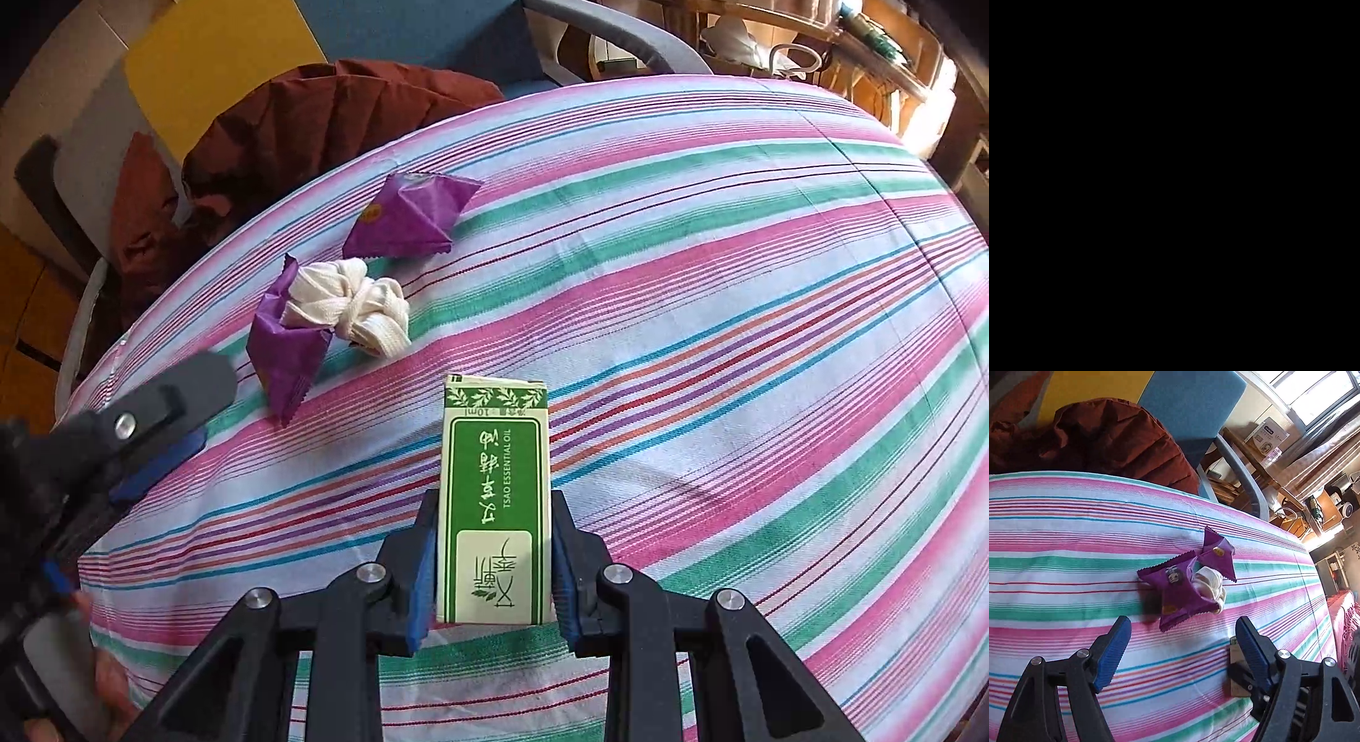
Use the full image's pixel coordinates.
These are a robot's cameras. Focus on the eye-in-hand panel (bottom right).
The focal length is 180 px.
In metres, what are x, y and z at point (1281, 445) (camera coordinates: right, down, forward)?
(0.825, -0.899, 0.991)

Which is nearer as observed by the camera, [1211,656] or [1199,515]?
[1211,656]

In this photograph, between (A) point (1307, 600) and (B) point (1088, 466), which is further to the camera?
(A) point (1307, 600)

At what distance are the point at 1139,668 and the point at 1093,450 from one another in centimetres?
37.9

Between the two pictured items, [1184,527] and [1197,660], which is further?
[1184,527]

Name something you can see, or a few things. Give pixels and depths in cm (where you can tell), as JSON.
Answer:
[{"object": "wooden desk", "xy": [1267, 465]}, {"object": "white cloth", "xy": [1209, 583], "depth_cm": 15.2}, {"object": "brown jacket", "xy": [1101, 436], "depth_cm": 26.9}]

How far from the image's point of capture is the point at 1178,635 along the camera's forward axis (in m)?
0.157

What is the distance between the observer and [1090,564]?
0.149m

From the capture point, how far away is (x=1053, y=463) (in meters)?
0.278

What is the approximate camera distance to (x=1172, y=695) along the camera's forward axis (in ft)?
0.402

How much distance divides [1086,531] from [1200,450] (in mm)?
732

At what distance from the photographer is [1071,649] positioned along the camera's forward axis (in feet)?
0.349

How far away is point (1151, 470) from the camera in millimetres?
328

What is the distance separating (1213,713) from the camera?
0.125 meters

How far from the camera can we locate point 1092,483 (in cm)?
19.4

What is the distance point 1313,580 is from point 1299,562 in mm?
113

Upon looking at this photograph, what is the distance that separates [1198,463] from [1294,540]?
1.836ft

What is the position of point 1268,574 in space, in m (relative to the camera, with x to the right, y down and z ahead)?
(0.170, 0.030, 0.283)
